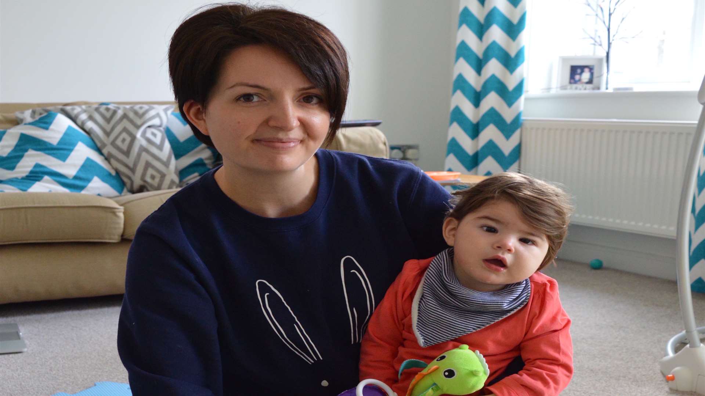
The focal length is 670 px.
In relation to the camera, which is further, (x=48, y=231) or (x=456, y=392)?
(x=48, y=231)

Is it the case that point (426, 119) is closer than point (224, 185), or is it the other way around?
point (224, 185)

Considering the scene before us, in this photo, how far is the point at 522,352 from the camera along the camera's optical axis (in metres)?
1.05

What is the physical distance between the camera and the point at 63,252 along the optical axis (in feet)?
8.06

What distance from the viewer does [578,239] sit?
11.3ft

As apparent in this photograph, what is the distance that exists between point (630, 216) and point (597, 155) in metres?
0.32

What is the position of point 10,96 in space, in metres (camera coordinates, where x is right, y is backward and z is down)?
(-1.62, -3.16, -0.48)

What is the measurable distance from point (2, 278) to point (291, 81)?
189cm

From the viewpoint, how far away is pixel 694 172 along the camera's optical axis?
182 centimetres

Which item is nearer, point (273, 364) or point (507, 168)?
point (273, 364)

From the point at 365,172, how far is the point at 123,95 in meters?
2.64

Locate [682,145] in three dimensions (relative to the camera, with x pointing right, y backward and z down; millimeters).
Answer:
(1370, -2775, -217)

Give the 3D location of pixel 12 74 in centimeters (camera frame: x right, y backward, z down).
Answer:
(-160, -315, -58)

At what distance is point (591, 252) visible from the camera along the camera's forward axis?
3.37m

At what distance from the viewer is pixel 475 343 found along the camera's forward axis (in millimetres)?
1058

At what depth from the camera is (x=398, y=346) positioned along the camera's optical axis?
112 cm

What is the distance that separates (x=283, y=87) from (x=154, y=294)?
35 cm

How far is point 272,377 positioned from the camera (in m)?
1.06

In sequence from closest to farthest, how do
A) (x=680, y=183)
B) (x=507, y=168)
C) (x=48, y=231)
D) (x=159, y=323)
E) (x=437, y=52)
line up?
(x=159, y=323), (x=48, y=231), (x=680, y=183), (x=507, y=168), (x=437, y=52)

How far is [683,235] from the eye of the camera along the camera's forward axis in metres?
1.83

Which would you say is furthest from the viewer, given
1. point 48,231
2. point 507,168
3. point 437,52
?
point 437,52

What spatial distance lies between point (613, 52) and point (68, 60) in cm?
275

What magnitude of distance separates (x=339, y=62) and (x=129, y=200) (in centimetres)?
181
